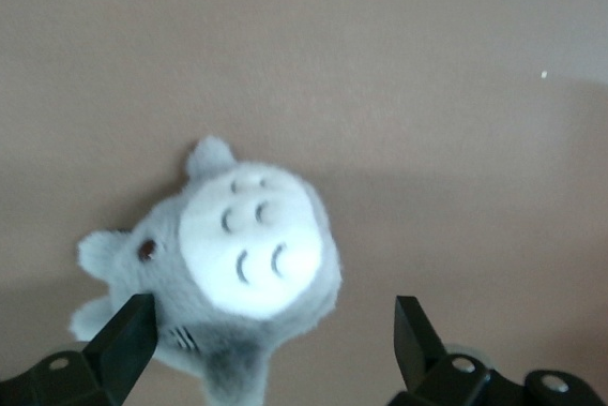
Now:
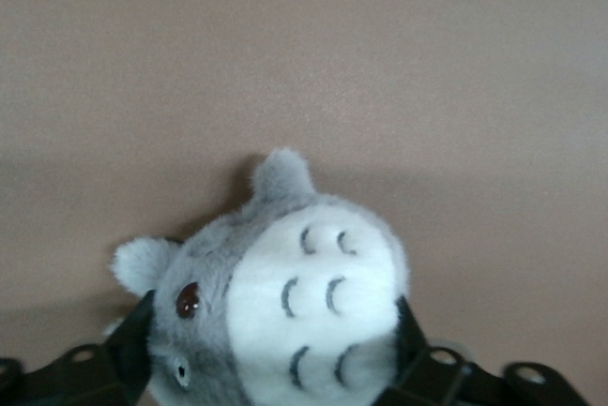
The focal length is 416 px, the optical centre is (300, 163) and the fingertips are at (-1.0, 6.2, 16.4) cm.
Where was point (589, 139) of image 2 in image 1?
[515, 129]
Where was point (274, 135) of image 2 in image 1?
[228, 124]
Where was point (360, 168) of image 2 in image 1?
[304, 153]
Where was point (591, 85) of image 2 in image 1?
[517, 80]
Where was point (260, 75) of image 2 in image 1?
[215, 73]
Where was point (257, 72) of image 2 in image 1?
[212, 70]
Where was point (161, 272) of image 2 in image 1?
[118, 250]
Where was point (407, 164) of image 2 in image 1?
[346, 149]
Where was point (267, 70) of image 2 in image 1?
[221, 68]
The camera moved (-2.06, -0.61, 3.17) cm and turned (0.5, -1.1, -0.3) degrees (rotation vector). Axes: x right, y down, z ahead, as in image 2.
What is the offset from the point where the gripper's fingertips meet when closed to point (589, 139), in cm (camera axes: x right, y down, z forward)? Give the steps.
In image 1: (515, 129)
Lens distortion: small
Without the rotation = (515, 129) rotated by (-0.5, 1.1, 0.3) degrees = (525, 133)
Shift in x = 525 - 589 = -64 px
Pixels from centre = 525 - 300 = 225 px
Depth = (focal length * move right - pixels from centre * move ahead) / shift = (416 * (-2.06) - 225 * 3.17) / (-64) = (-856.96 - 713.25) / (-64) = -1570.21 / (-64) = 24.5 cm
Right of the camera: about 17.2 cm
Down from the camera: about -1.4 cm
From the fingertips = (right, down, depth) - fingertips = (17.2, -1.4, 24.5) - (-1.0, 6.2, 16.4) = (18.2, -7.6, 8.1) cm
Would closing now pinch that exact spot? no
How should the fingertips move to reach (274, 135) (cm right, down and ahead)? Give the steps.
In image 1: (228, 124)
Lens distortion: small
Without the rotation = (228, 124) rotated by (-0.5, 1.1, 0.3) degrees = (236, 127)
Shift in x = 236 - 274 = -38 px
Pixels from centre = 236 - 300 = -64 px
Depth = (focal length * move right - pixels from centre * move ahead) / shift = (416 * (-2.06) - (-64) * 3.17) / (-38) = (-856.96 - (-202.88)) / (-38) = -654.08 / (-38) = 17.2 cm
Right of the camera = (x - centre x) * depth / focal length = (274 - 300) * 17.2 / 416 = -1.1 cm
Down from the camera = (y - centre y) * depth / focal length = (135 - 163) * 17.2 / 416 = -1.2 cm
From the fingertips = (right, down, depth) - fingertips = (-1.1, -1.2, 17.2) - (-1.0, 6.2, 16.4) = (-0.1, -7.4, 0.8) cm
Would closing now pinch that exact spot? no
